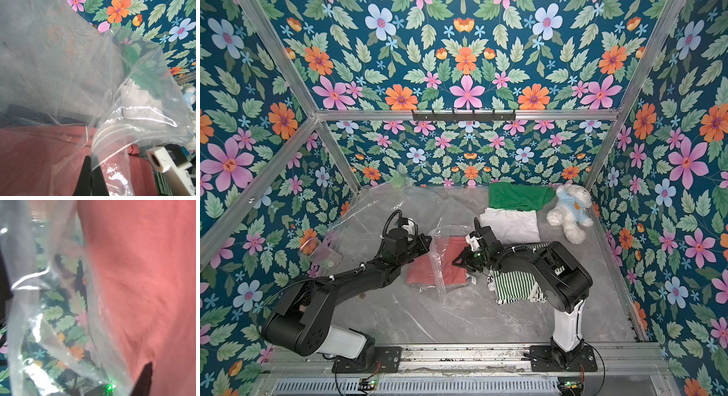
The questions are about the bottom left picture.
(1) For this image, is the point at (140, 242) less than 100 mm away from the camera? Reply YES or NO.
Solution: YES
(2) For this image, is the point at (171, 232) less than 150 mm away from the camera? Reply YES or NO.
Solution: YES
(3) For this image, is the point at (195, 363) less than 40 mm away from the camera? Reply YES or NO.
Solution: NO
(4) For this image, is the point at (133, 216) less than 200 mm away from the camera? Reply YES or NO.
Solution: YES
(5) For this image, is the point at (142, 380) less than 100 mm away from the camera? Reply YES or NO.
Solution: YES
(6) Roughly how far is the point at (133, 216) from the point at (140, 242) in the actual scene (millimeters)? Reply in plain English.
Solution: The distance of the point at (133, 216) from the point at (140, 242) is about 12 mm.
